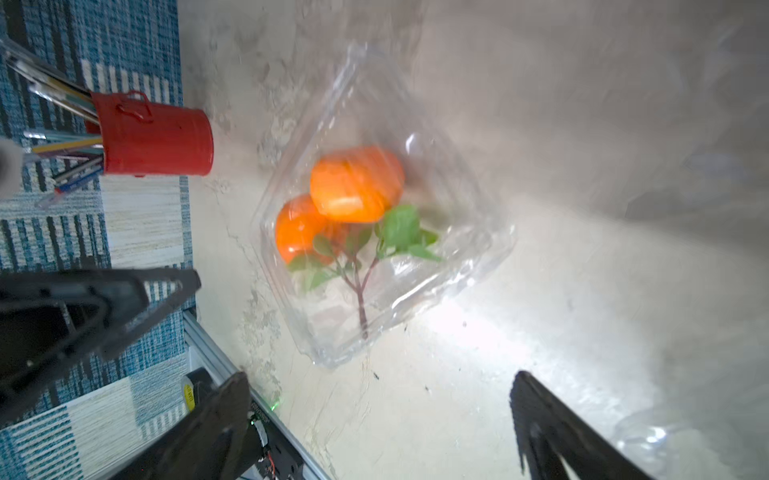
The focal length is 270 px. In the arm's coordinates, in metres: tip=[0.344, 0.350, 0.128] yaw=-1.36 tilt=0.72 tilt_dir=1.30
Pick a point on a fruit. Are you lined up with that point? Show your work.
Fruit: pixel (356, 177)
Where the gripper would land, going straight down: (485, 295)
Offset right in the picture ~ -0.072 m
Offset up in the picture ~ 0.074 m
Picture right, in the arm's axes = (cos(yaw), sin(yaw)) = (cos(-1.36), sin(-1.36)) = (0.209, -0.978)
Picture up, in the arm's axes = (-sin(yaw), cos(yaw)) = (0.978, 0.209)
Move = offset right * picture right + offset up * picture up = -0.072 * (0.209, -0.978) + 0.074 * (0.978, 0.209) = (0.057, 0.086) m
New position = tip + move = (0.344, 0.350) + (0.057, 0.086) = (0.401, 0.436) m
Distance to move = sqrt(0.057**2 + 0.086**2) = 0.103 m
Lined up (within 0.02 m)? 0.103 >= 0.02, so no
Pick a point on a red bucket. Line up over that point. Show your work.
Red bucket: pixel (156, 137)
Where the gripper would land, going straight down: (485, 295)
Offset right in the picture ~ -0.393 m
Offset up in the picture ~ 0.129 m
Picture right, in the arm's axes = (cos(yaw), sin(yaw)) = (cos(-1.36), sin(-1.36)) = (0.209, -0.978)
Picture up, in the arm's axes = (-sin(yaw), cos(yaw)) = (0.978, 0.209)
Move = offset right * picture right + offset up * picture up = -0.393 * (0.209, -0.978) + 0.129 * (0.978, 0.209) = (0.044, 0.411) m
New position = tip + move = (0.344, 0.350) + (0.044, 0.411) = (0.388, 0.761) m
Distance to move = sqrt(0.044**2 + 0.411**2) = 0.413 m
Lined up before moving (within 0.02 m)? 0.413 >= 0.02, so no
